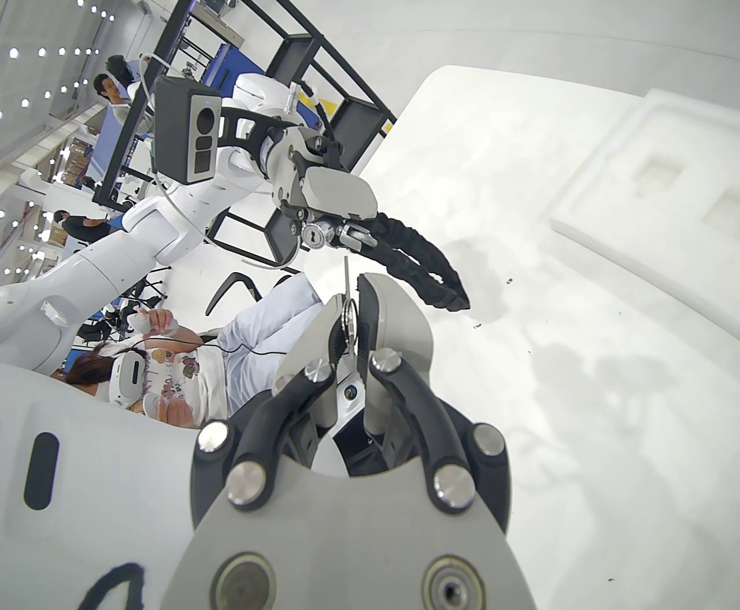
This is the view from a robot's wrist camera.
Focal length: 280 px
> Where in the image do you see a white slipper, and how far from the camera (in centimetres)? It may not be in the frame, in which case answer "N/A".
N/A
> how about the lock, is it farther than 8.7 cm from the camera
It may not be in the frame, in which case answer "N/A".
yes
